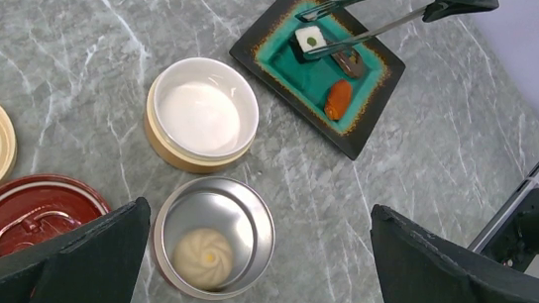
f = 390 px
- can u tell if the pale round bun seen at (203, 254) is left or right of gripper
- left
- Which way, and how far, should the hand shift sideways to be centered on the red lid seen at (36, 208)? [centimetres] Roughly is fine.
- 21 cm left
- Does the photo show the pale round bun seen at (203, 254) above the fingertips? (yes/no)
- no
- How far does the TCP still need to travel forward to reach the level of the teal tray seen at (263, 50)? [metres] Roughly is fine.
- roughly 0.34 m
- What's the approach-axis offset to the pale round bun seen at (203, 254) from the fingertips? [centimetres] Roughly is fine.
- roughly 8 cm
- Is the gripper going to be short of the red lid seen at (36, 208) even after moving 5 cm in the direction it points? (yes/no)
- yes
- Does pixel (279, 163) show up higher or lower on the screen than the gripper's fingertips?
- higher
